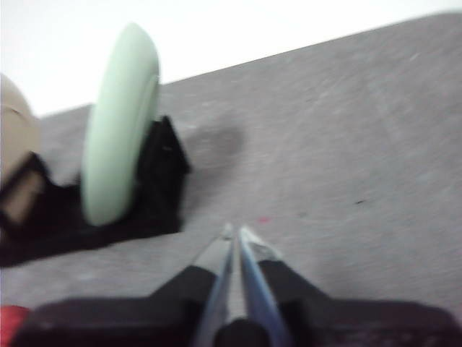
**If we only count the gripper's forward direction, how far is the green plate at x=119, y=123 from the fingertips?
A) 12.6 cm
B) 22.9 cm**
A

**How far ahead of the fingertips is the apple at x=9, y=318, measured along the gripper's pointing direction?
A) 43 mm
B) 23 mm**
A

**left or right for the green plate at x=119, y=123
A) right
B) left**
B

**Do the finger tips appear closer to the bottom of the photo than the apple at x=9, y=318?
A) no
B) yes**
A

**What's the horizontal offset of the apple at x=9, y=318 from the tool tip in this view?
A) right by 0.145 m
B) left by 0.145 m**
B

